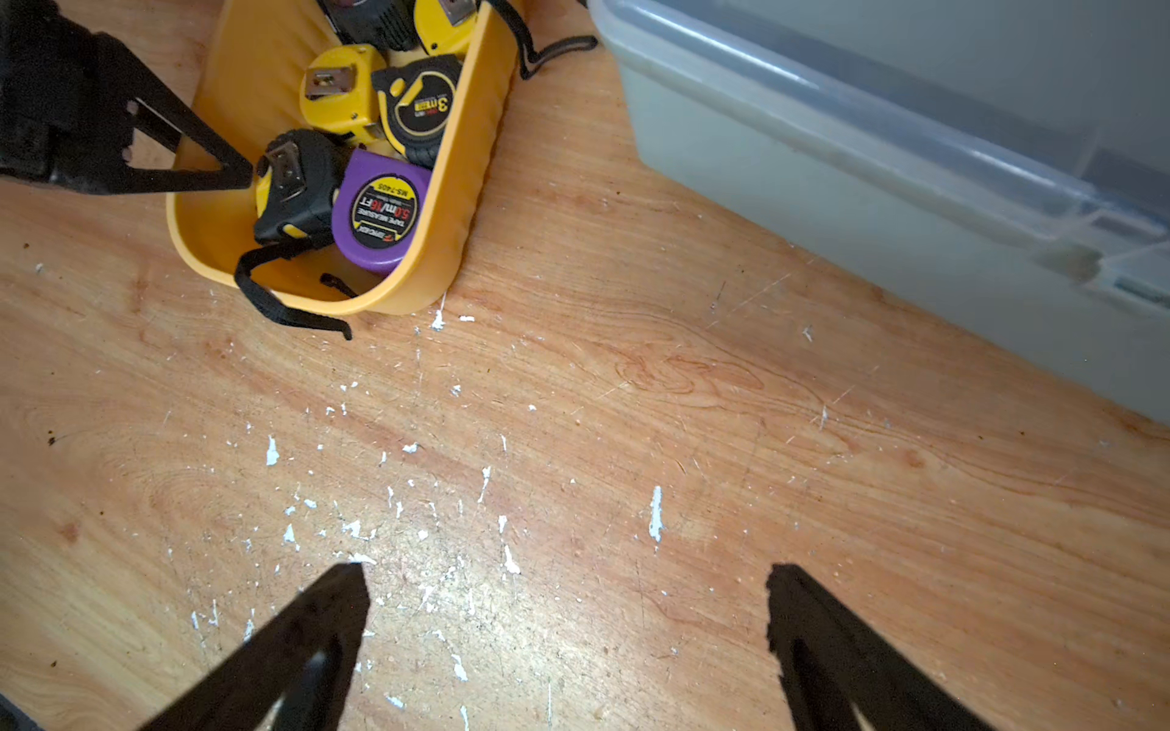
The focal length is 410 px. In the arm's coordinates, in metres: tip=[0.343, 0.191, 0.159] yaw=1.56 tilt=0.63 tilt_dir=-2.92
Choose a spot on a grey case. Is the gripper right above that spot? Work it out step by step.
Grey case: at (887, 189)
Going straight down, the gripper lands at: (616, 489)
Gap right in the image ≈ 0.098 m
Gap up in the image ≈ 0.109 m
Image right, in the arm's axes = (cos(yaw), sin(yaw)) = (cos(1.56), sin(1.56)) = (0.011, 1.000)
Image up, in the arm's axes = (-sin(yaw), cos(yaw)) = (-1.000, 0.011)
Move = gap right × image right + gap up × image up = 0.098 × (0.011, 1.000) + 0.109 × (-1.000, 0.011) = (-0.108, 0.099) m
Goal = tip + move = (0.343, 0.191) + (-0.108, 0.099) = (0.235, 0.290) m
Distance to move = √((-0.108)² + 0.099²) = 0.147 m
Lined up (within 0.02 m)? 0.147 ≥ 0.02, so no
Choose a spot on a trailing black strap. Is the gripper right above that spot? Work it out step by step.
Trailing black strap: at (285, 315)
Going straight down, the gripper lands at: (616, 489)
Gap right in the image ≈ -0.172 m
Gap up in the image ≈ 0.086 m
Image right, in the arm's axes = (cos(yaw), sin(yaw)) = (cos(1.56), sin(1.56)) = (0.011, 1.000)
Image up, in the arm's axes = (-sin(yaw), cos(yaw)) = (-1.000, 0.011)
Move = gap right × image right + gap up × image up = -0.172 × (0.011, 1.000) + 0.086 × (-1.000, 0.011) = (-0.088, -0.171) m
Goal = tip + move = (0.343, 0.191) + (-0.088, -0.171) = (0.255, 0.020) m
Distance to move = √((-0.088)² + (-0.171)²) = 0.192 m
Lined up (within 0.02 m)? 0.192 ≥ 0.02, so no
